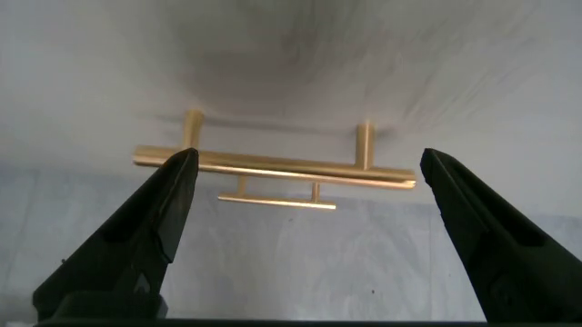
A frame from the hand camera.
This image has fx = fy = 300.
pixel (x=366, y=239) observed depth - 52.1 cm
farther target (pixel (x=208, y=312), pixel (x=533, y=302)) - pixel (x=208, y=312)
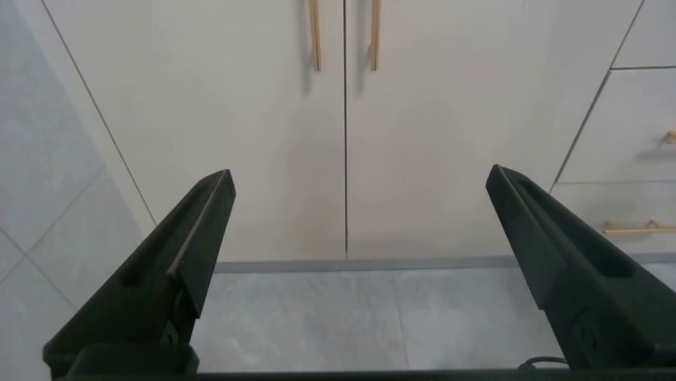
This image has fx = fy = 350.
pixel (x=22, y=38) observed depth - 42.8 cm
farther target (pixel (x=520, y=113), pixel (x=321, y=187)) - pixel (x=321, y=187)
